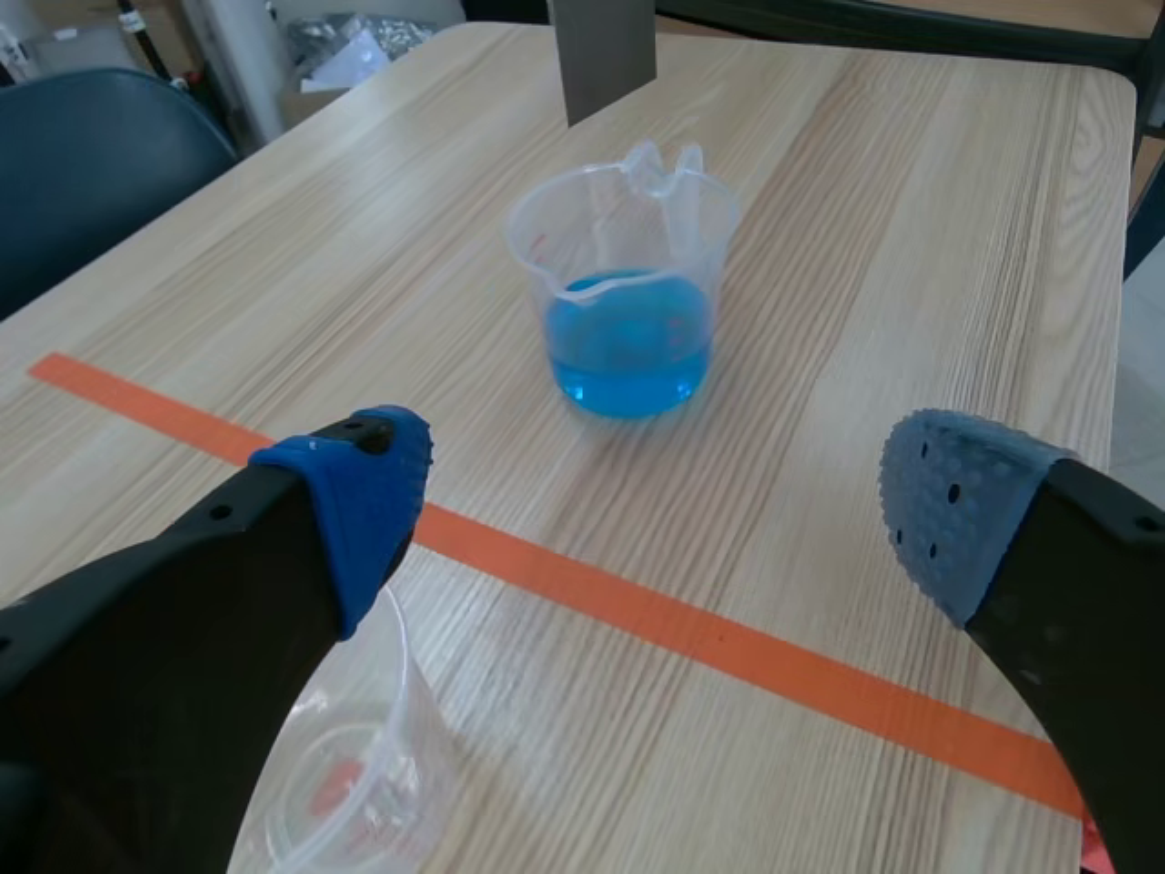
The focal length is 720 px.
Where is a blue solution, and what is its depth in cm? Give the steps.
Position in the image: (628, 350)
Endpoints: (551, 367), (710, 335)
Apparent span = √((710 − 551)² + (367 − 335)²) = 162 px
Actual span ≈ 7.1 cm
Depth = focal length × actual span ÷ apparent span = 720 × 7.1 ÷ 162 = 31.6 cm
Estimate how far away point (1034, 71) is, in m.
0.53
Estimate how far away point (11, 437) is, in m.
0.37
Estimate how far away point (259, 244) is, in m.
0.47
